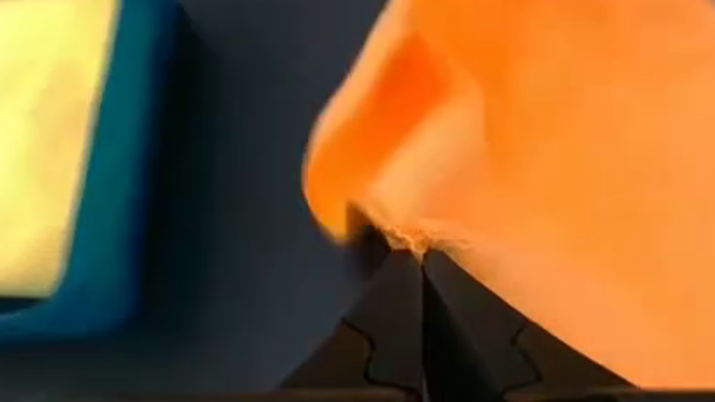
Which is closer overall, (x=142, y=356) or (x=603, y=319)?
(x=603, y=319)

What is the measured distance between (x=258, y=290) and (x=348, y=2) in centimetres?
19.1

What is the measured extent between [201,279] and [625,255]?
209 mm

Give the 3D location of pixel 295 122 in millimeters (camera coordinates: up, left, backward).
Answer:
(46, 36, -327)

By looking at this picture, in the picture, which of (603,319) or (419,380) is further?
(603,319)

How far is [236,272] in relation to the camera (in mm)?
295

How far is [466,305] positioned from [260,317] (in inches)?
8.53

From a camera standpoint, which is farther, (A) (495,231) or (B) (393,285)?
(A) (495,231)

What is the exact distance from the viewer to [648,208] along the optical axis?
0.25 meters

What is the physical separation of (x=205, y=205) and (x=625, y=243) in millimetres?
217

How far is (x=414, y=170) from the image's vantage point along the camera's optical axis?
24.0cm

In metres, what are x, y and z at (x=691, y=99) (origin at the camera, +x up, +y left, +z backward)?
(0.048, -0.158, -0.259)

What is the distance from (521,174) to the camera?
0.25m

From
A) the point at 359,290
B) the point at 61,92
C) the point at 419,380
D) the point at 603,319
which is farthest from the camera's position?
the point at 61,92

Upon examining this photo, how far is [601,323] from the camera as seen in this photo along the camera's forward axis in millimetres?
234

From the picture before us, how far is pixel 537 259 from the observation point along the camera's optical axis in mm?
243

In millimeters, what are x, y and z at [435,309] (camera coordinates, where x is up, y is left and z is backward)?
(-16, -12, -84)

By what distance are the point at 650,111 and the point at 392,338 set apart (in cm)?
23.9

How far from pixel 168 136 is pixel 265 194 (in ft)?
0.27

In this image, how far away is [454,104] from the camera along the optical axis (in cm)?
25.2

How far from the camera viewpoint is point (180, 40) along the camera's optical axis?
1.229 ft

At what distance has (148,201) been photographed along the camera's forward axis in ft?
1.05

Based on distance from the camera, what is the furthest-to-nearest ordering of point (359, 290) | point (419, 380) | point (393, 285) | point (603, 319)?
point (359, 290) → point (603, 319) → point (393, 285) → point (419, 380)
